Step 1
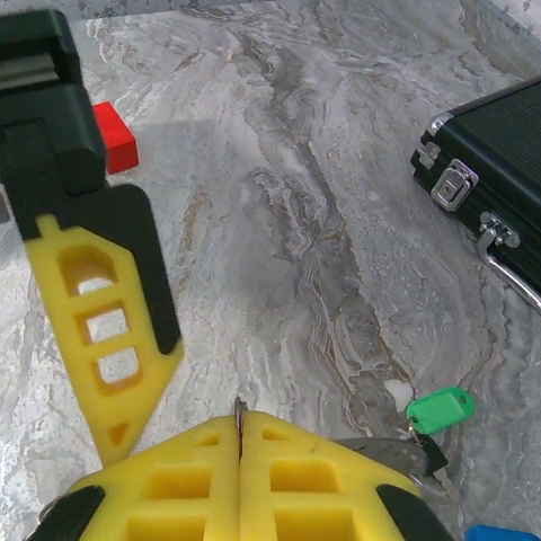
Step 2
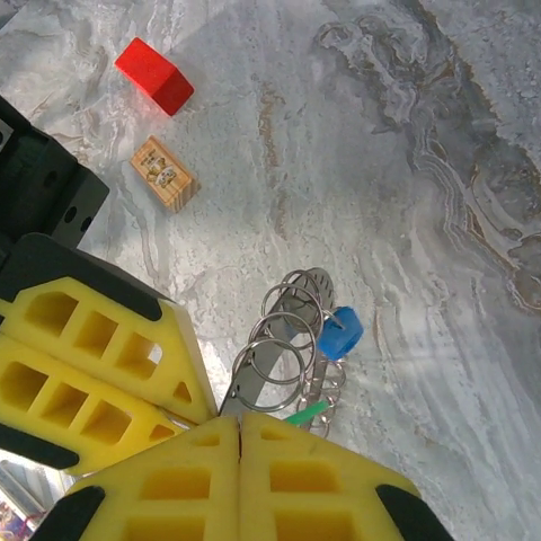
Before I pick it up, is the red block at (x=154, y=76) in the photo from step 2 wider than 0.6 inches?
yes
